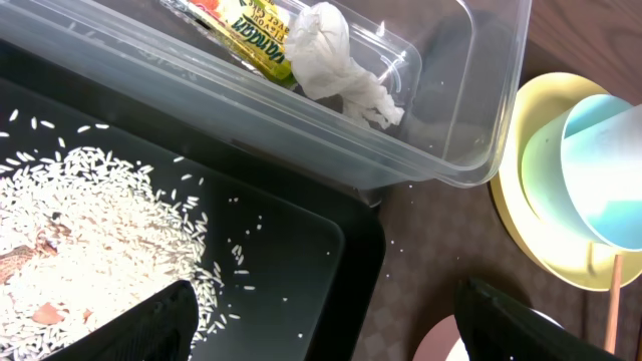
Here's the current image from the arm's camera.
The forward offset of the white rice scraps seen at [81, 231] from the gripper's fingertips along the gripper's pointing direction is 2.9 inches.
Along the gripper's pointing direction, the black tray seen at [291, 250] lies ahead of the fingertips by 3.8 inches.
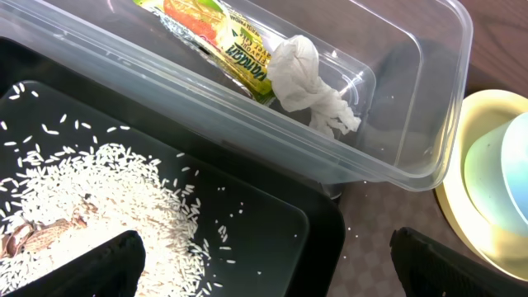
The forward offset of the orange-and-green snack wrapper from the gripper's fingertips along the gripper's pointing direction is 6.9 inches.
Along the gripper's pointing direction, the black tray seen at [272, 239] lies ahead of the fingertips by 3.5 inches.
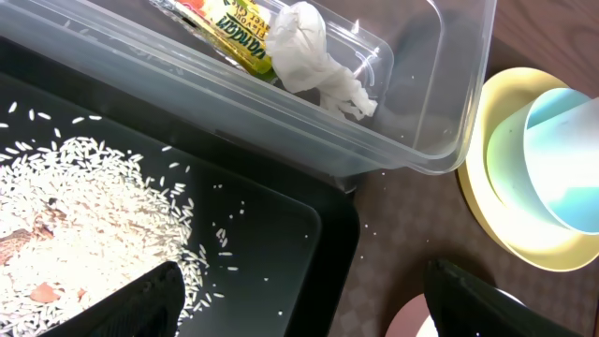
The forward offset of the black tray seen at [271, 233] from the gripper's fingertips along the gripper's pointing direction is 3.8 inches.
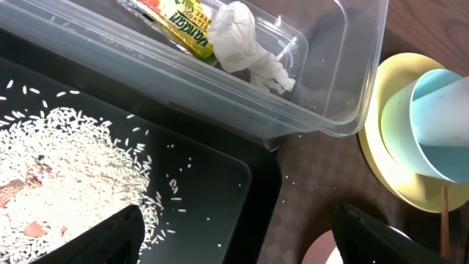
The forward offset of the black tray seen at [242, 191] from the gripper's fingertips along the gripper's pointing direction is 3.8 inches.
